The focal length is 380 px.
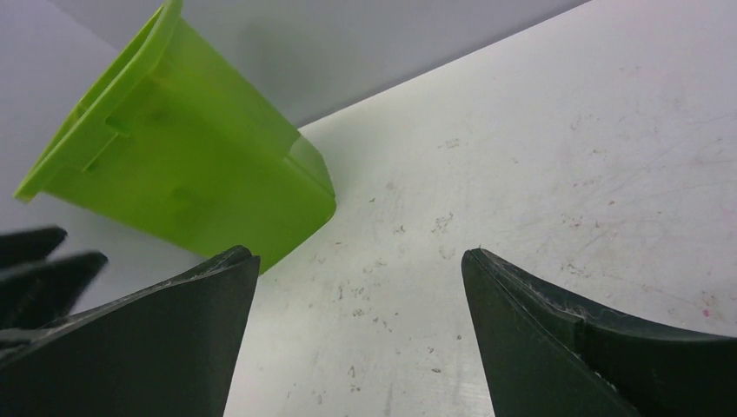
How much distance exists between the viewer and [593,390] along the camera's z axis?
66mm

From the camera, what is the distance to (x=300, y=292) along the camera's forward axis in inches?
24.87

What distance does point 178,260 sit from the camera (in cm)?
84.7

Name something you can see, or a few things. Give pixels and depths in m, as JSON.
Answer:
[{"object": "bin", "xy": [191, 165], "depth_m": 0.527}]

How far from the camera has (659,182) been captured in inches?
14.99

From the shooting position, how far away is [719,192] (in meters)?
0.346

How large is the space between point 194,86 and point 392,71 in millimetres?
407

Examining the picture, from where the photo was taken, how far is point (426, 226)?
54.0 cm

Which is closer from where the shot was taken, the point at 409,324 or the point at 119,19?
the point at 409,324

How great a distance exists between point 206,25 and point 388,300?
640 mm

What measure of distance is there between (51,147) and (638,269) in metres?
0.795

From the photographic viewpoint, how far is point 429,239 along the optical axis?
52.3 centimetres

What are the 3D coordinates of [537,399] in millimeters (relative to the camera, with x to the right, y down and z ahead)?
(40, 45, 87)

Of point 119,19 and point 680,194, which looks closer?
point 680,194

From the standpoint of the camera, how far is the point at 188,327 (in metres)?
0.093

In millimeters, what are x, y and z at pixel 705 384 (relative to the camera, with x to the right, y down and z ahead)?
(44, 23, 48)

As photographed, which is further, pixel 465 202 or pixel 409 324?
pixel 465 202

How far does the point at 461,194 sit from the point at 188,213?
16.23 inches
